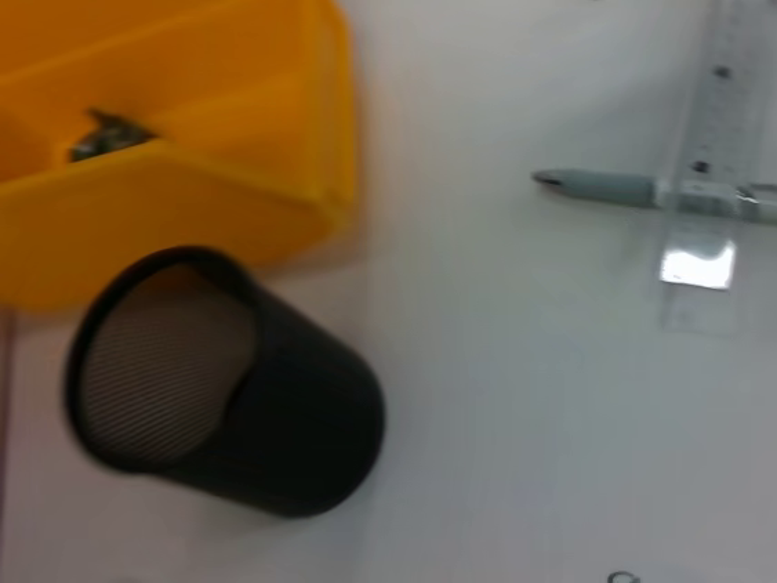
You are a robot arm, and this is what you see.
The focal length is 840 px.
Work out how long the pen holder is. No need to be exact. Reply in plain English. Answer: The maximum extent of the pen holder is roughly 127 mm.
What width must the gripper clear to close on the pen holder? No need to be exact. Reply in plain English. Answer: The breadth of the pen holder is about 74 mm.
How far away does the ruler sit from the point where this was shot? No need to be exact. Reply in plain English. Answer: The distance between the lens and the ruler is 363 mm.
